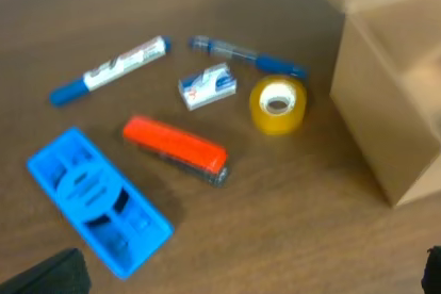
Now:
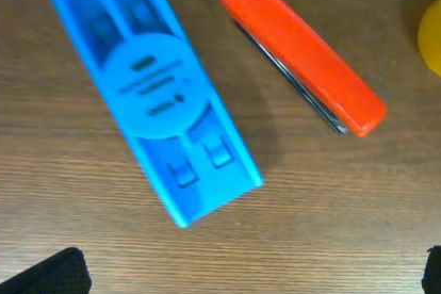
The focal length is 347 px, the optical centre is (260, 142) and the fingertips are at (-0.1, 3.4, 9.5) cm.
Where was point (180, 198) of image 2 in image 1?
[119, 259]
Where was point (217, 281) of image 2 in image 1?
out of view
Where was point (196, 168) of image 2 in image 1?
[124, 235]
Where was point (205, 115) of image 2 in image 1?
[125, 199]
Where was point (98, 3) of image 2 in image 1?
[54, 160]
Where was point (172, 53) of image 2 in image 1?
[97, 167]
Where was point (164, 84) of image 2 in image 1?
[93, 185]
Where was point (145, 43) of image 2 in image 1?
[81, 168]
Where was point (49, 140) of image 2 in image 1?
[25, 253]
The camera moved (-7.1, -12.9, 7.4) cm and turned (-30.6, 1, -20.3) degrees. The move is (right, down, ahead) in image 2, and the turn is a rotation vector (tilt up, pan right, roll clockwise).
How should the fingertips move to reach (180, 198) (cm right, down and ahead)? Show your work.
Match in image 1: (119, 259)
Lens distortion: small
With the camera's turn undone = (119, 259) rotated by (30.6, -1, 20.3) degrees = (112, 14)
Parallax in y = 14 − 198 = -184 px
Pixels from centre = 14 − 142 = -128 px
Depth = (focal length × move down − pixels from centre × move ahead) / parallax = (347 × (-12.9) − (-128) × 7.4) / (-184) = (-4476.3 − (-947.2)) / (-184) = -3529.1 / (-184) = 19.2 cm
Right of the camera = (x − centre x) × depth / focal length = (180 − 260) × 19.2 / 347 = -4.4 cm
Down from the camera = (y − centre y) × depth / focal length = (198 − 142) × 19.2 / 347 = 3.1 cm
From the fingertips = (right, down, depth) − fingertips = (-4.4, 3.1, 19.2) − (-0.1, 3.4, 9.5) = (-4.3, -0.3, 9.7) cm
Would closing now pinch that exact spot? no
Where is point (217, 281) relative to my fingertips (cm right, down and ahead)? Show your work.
Match in image 1: out of view, so can't triangulate
Estimated depth ≈ 20.3 cm
Right of the camera = (x − centre x) × depth / focal length = (217 − 260) × 20.3 / 347 = -2.5 cm
Down from the camera = (y − centre y) × depth / focal length = (281 − 142) × 20.3 / 347 = 8.1 cm
From the fingertips = (right, down, depth) − fingertips = (-2.5, 8.1, 20.3) − (-0.1, 3.4, 9.5) = (-2.4, 4.7, 10.8) cm
Would closing now pinch that exact spot? no
